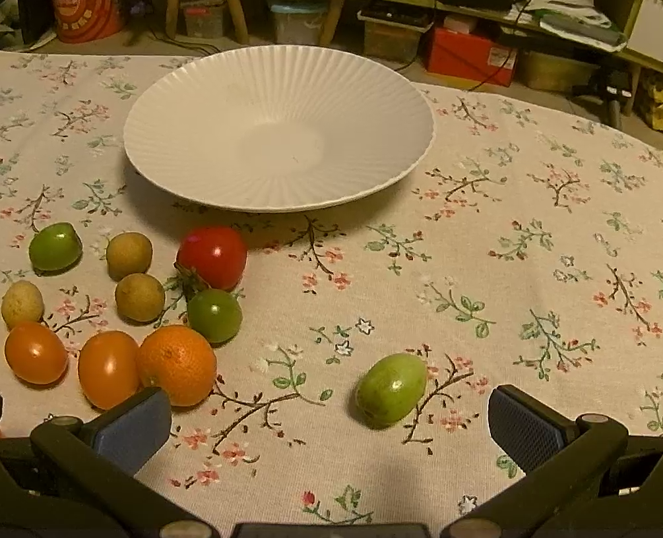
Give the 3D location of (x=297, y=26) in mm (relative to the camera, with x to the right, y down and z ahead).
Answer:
(-89, -650, 1199)

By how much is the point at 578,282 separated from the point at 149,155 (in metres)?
0.283

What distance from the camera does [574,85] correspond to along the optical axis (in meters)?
1.179

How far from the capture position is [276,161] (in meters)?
0.340

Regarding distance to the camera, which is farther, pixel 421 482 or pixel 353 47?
pixel 353 47

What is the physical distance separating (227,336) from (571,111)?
1229 mm

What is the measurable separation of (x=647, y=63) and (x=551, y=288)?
1.169 m

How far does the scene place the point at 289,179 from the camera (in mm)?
323

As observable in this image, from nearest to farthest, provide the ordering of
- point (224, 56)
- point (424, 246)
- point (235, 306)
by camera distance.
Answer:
1. point (235, 306)
2. point (424, 246)
3. point (224, 56)

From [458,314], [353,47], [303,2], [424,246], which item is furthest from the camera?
[353,47]

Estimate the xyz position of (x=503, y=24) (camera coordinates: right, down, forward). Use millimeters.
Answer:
(432, -615, 1072)

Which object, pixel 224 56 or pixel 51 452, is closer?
pixel 51 452

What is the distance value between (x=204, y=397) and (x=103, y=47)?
4.578ft

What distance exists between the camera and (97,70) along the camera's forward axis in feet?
1.419

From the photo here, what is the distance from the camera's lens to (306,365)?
23.7 centimetres

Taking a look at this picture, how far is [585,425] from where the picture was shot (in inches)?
3.42

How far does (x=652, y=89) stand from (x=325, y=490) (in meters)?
1.404

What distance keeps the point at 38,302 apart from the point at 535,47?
125.4cm

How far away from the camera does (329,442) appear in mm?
211

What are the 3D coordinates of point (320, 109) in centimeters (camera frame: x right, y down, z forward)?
(-0.8, -12.6, 37.2)

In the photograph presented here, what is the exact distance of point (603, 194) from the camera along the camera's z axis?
34.8 centimetres

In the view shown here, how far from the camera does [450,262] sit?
0.952 ft

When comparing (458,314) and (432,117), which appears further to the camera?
(432,117)
